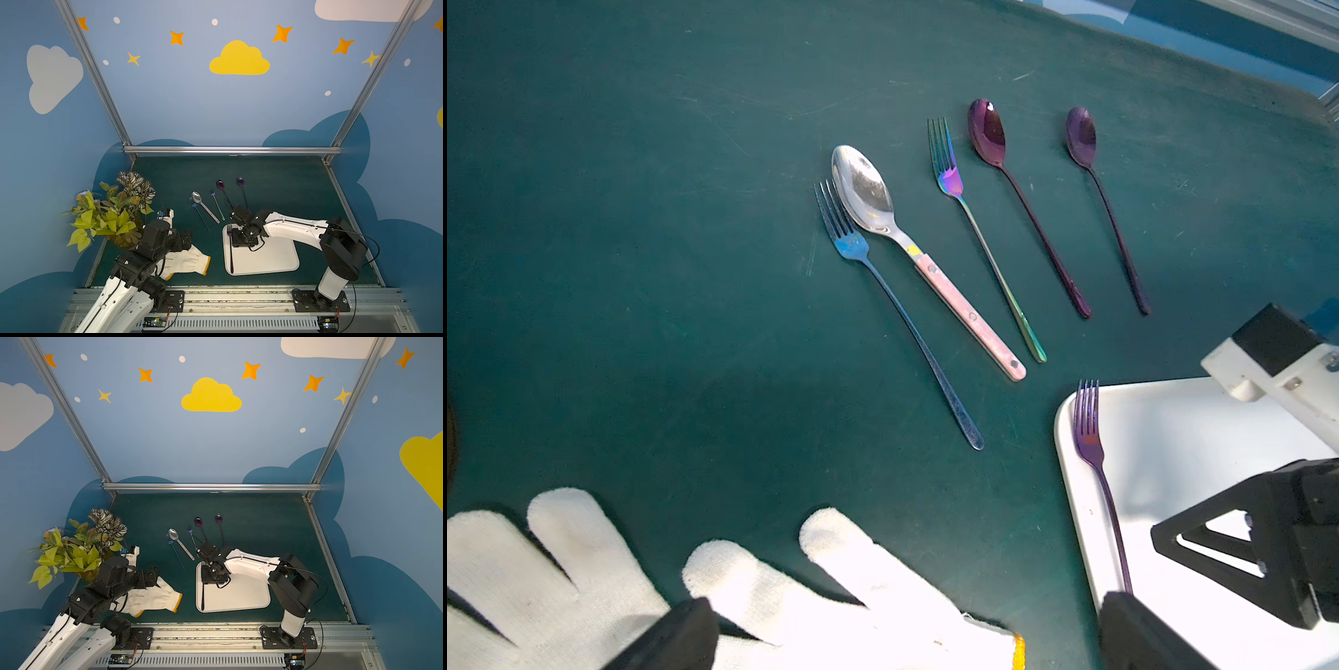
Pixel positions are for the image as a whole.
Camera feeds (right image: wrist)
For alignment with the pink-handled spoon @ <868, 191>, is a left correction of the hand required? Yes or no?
Yes
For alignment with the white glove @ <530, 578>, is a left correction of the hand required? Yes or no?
Yes
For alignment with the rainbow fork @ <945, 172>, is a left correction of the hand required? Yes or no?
No
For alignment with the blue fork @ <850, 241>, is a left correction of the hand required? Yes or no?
Yes
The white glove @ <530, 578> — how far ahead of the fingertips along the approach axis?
6.4 cm
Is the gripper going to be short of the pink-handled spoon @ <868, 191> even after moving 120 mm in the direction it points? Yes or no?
Yes
